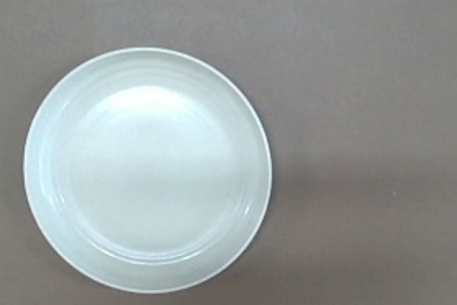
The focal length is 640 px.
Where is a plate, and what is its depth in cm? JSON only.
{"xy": [146, 150], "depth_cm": 52.1}
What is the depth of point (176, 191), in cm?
52.6
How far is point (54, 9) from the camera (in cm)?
50.7
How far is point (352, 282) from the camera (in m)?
0.541
